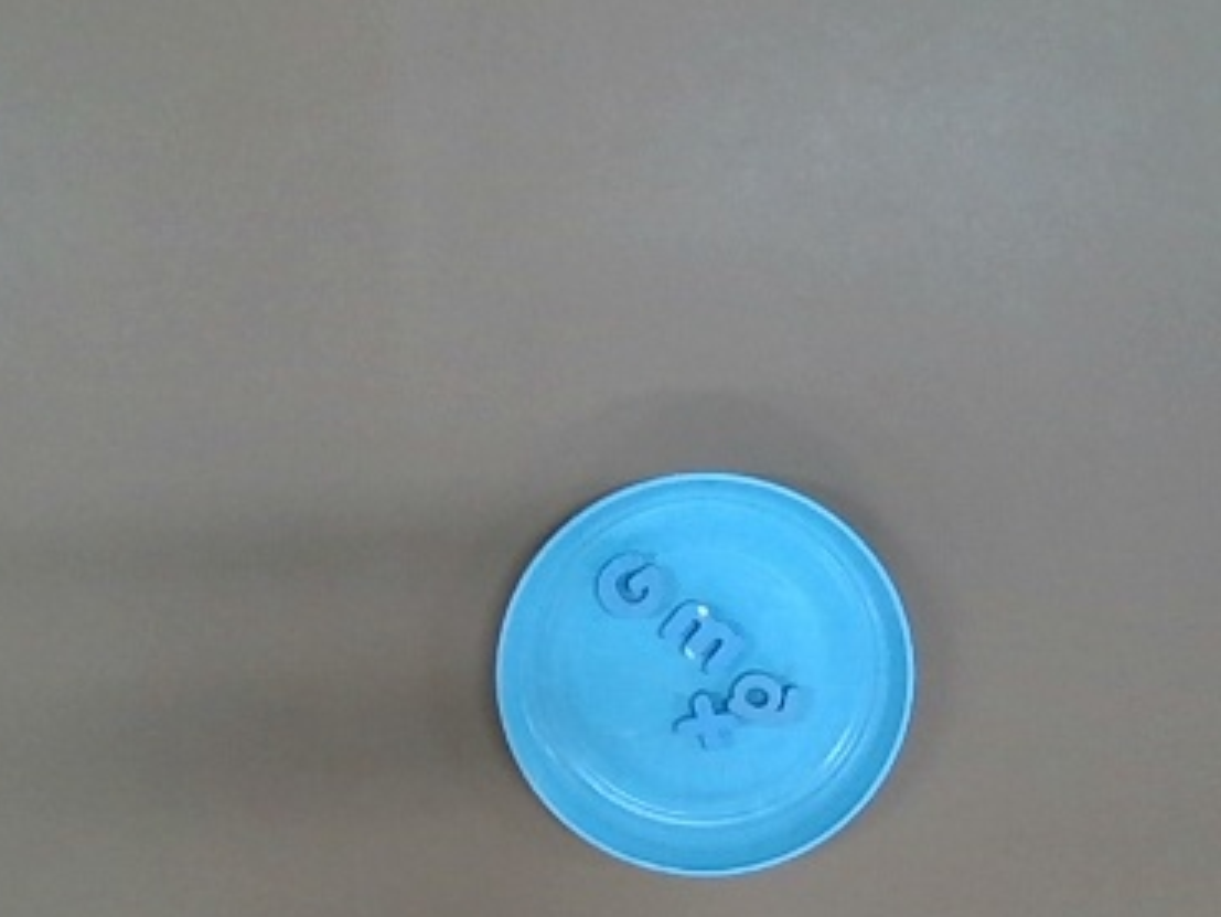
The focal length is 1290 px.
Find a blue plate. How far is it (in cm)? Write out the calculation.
Location: (709, 673)
Opposite edges: (497, 675), (911, 675)
Apparent size = 911 - 497 = 414 px
Actual size ~ 19.6 cm
Depth = focal length * actual size / apparent size = 1290 * 19.6 / 414 = 61.1 cm
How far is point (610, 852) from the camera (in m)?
0.623
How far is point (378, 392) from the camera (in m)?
0.611
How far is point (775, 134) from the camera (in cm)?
58.7
